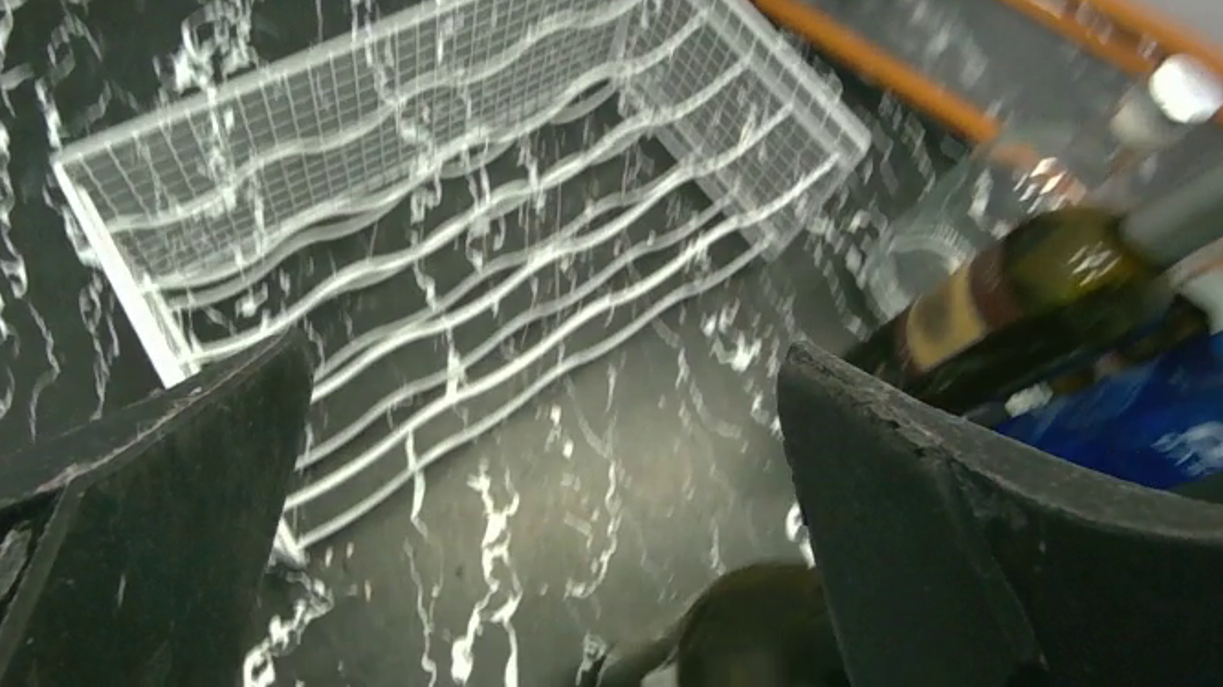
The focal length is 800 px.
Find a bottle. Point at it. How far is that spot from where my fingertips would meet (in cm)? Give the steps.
Where the fingertips would meet: pixel (537, 349), depth ≈ 14.9 cm
Bottle: pixel (1064, 288), depth ≈ 36.0 cm
Forward = object depth − fingertip depth = 36.0 − 14.9 = 21.1 cm
Right of the fingertips ≈ 23.8 cm
Down from the fingertips ≈ -0.2 cm
Straight-line distance = √(forward² + right² + down²) = √(21.1² + 23.8² + (-0.2)²) = 31.8 cm
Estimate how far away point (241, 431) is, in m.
0.12
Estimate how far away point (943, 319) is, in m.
0.43
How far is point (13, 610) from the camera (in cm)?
6.9
